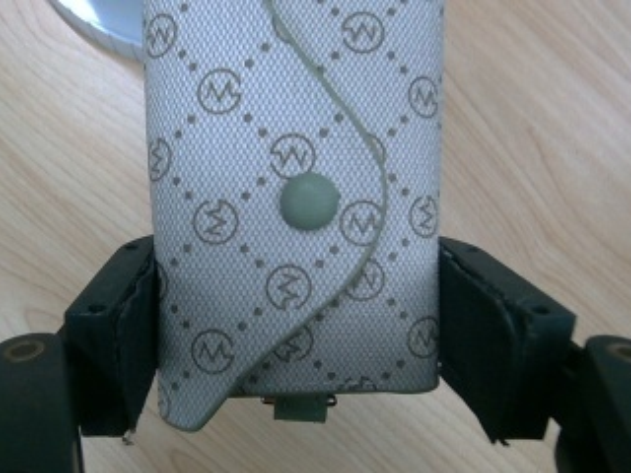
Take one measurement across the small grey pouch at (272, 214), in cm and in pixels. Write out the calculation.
Actual span ≈ 5.3 cm
Edges: (154, 214), (436, 214)
Span in pixels = 436 - 154 = 282 px
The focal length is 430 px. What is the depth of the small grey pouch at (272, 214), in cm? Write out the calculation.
Distance = focal length · actual span / span in pixels = 430 · 5.3 / 282 = 8.1 cm
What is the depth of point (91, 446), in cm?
18.4
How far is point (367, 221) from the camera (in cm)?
7.8
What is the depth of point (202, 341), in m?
0.081
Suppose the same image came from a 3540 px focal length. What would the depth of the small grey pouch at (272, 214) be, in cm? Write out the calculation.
Distance = focal length · actual span / span in pixels = 3540 · 5.3 / 282 = 66.5 cm
